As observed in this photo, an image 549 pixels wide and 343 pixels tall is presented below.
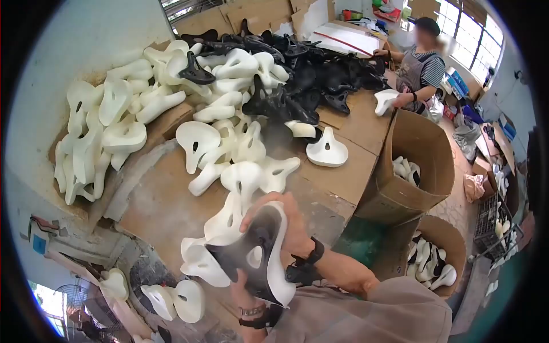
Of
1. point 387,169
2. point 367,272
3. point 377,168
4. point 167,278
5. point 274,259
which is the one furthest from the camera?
point 377,168

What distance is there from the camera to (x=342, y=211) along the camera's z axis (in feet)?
2.62

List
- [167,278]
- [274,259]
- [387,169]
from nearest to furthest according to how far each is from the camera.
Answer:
1. [274,259]
2. [167,278]
3. [387,169]

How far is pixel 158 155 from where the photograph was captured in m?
0.72

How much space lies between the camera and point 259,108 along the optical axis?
1015 mm

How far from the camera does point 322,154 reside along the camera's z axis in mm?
921

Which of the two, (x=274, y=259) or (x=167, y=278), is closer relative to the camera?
(x=274, y=259)

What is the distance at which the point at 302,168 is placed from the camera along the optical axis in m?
0.93

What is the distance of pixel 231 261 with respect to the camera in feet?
1.16

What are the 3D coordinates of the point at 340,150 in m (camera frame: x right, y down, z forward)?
(0.378, -0.116, 0.930)

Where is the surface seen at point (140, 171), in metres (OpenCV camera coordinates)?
(-0.620, 0.003, 0.654)

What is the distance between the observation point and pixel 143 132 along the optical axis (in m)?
0.57

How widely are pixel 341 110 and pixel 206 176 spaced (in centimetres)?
96.9

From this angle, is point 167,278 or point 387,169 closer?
point 167,278

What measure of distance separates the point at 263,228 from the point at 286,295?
6.21 inches

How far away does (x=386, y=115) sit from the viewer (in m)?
1.05

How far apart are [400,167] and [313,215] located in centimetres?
101.0

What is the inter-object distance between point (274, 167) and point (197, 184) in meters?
0.39

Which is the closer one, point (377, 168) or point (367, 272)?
point (367, 272)

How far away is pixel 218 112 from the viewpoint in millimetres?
817

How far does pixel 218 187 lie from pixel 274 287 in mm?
663

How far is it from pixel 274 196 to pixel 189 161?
68.0 centimetres

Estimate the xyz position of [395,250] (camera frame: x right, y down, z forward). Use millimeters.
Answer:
(851, 554, 912)
